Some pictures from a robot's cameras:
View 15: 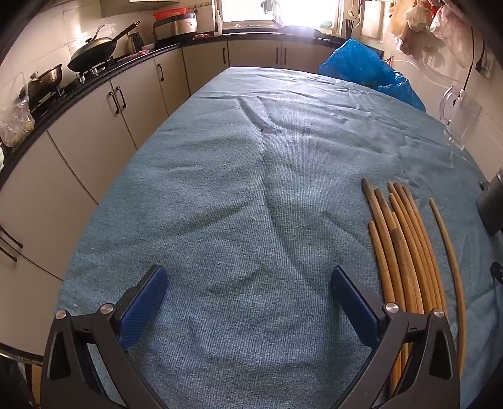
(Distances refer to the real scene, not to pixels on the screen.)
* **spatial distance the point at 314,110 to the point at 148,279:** 0.277 metres
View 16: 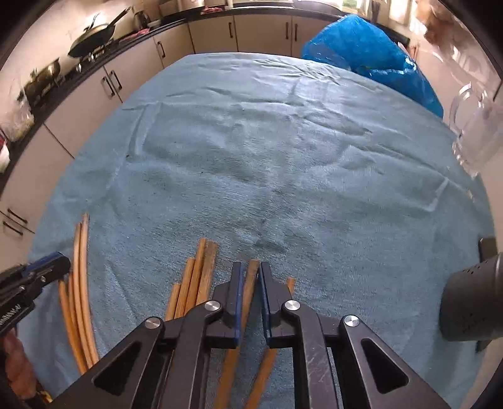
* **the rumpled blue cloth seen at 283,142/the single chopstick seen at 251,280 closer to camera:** the single chopstick
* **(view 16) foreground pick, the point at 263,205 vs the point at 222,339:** the point at 222,339
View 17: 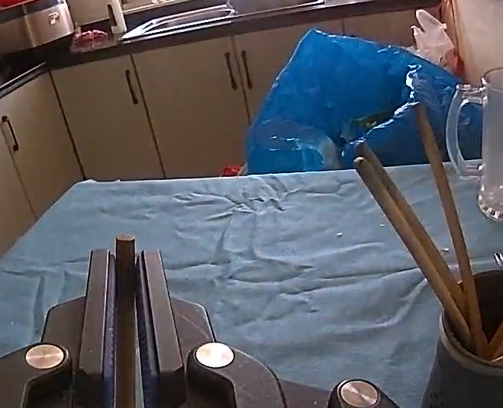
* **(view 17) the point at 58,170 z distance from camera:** 1.674 metres
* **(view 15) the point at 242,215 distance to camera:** 0.136 metres
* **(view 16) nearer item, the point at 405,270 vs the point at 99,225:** the point at 405,270
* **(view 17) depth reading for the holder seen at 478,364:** 0.234 metres
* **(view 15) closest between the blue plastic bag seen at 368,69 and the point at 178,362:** the point at 178,362
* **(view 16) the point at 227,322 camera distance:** 0.073 metres
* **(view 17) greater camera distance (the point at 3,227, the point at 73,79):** the point at 73,79
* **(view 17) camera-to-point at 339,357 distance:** 0.374 metres
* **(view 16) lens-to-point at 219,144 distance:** 0.176 metres
